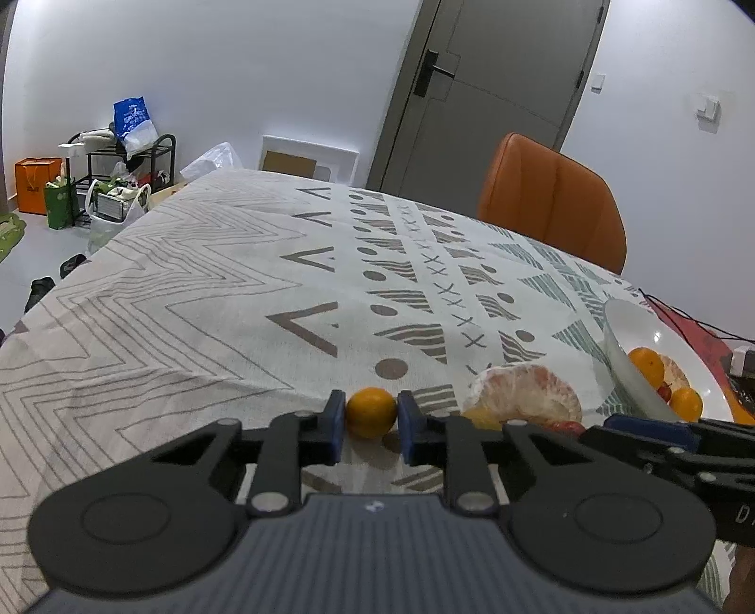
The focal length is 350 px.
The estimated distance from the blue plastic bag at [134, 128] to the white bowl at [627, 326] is 1.855 m.
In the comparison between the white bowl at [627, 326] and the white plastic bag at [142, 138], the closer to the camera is the white bowl.
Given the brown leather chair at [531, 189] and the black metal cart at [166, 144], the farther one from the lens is the black metal cart.
